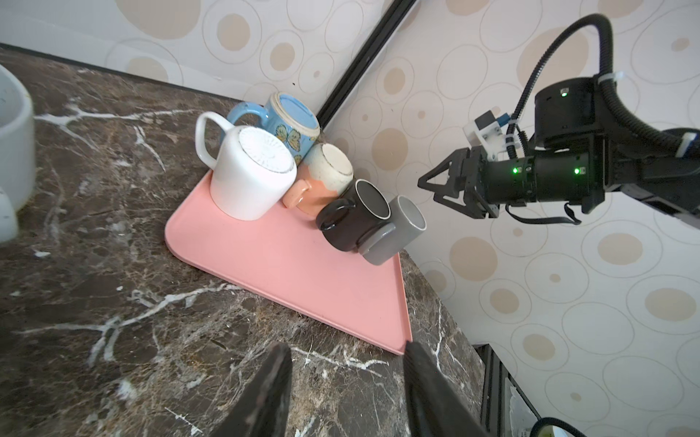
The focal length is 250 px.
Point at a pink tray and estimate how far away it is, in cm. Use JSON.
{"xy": [273, 254], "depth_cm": 33.5}
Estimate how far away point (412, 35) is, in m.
0.583
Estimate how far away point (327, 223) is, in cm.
40.5
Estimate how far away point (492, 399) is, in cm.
47.8
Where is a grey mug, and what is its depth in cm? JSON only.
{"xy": [387, 240], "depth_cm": 42.8}
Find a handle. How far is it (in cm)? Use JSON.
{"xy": [212, 115], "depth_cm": 29.4}
